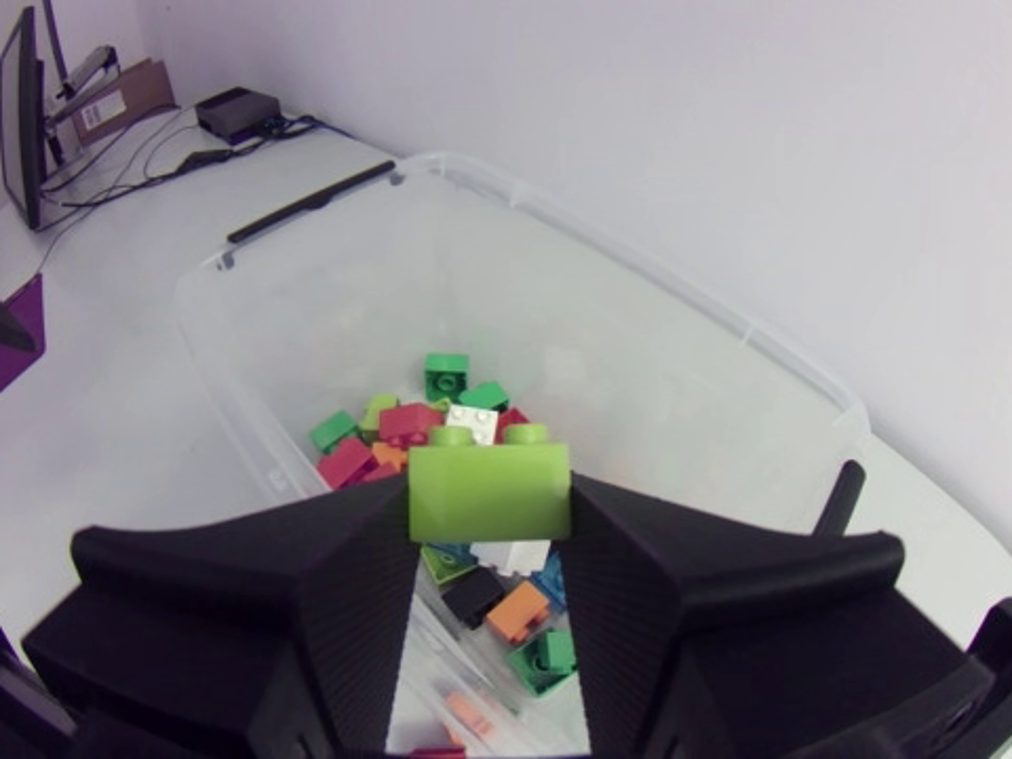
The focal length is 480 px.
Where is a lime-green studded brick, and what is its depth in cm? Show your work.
Pixel: (488, 492)
Opposite edges: (410, 485), (568, 481)
Apparent size = √((568 - 410)² + (485 - 481)²) = 158 px
Actual size ≈ 3.0 cm
Distance = focal length × actual size / apparent size = 480 × 3.0 / 158 = 9.1 cm
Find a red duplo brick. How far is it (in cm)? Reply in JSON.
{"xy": [348, 462], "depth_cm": 26.0}
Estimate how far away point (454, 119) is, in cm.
55.0
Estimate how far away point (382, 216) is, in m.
0.270
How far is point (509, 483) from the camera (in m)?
0.086
